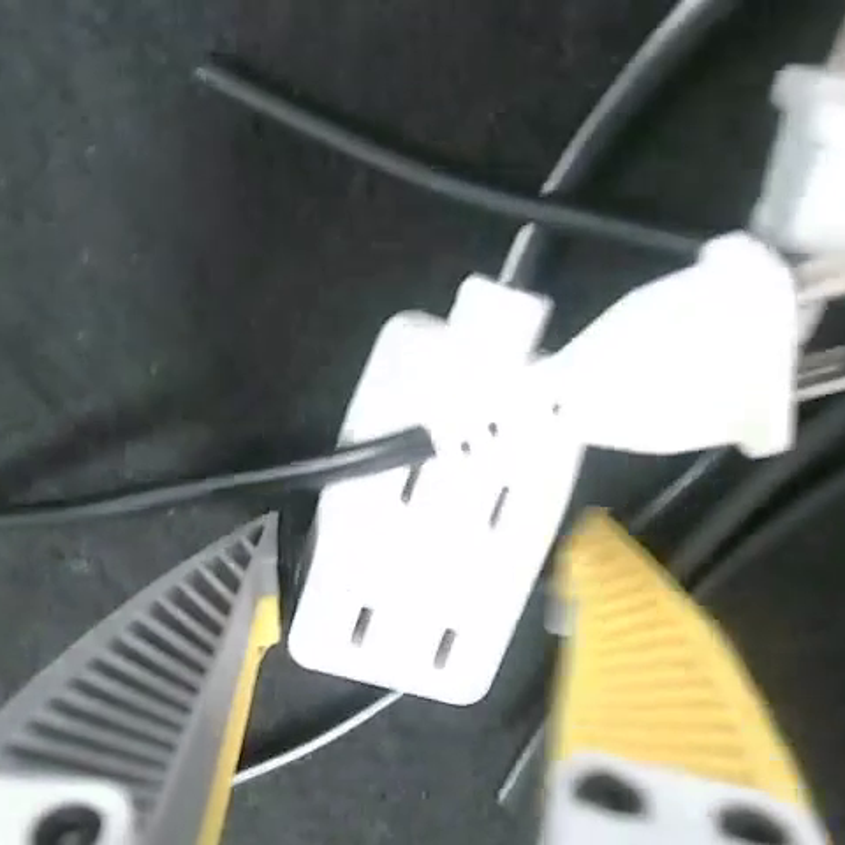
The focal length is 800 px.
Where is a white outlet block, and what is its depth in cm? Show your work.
Position in the image: (430, 553)
Edges: (385, 688), (510, 289)
Apparent size = √((510 - 385)² + (688 - 289)²) = 418 px
True size ≈ 5.6 cm
Depth = focal length × true size / apparent size = 800 × 5.6 / 418 = 10.7 cm
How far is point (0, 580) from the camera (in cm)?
12.9
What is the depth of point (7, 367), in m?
0.117
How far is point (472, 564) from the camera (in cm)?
10.4
